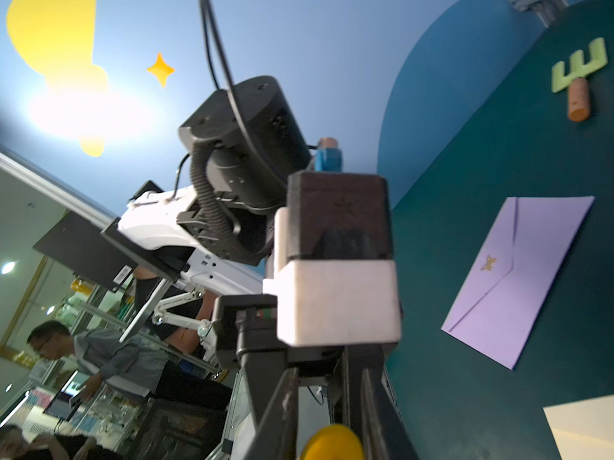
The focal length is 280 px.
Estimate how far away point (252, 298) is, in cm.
15.2
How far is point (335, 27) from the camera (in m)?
0.589
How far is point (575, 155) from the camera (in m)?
0.388
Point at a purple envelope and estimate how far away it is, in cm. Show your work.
Pixel: (490, 320)
Edges: (476, 350), (550, 197)
Apparent size = √((550 − 476)² + (350 − 197)²) = 170 px
Real size ≈ 22.1 cm
Distance from the camera = focal length × real size ÷ apparent size = 280 × 22.1 ÷ 170 = 36.4 cm
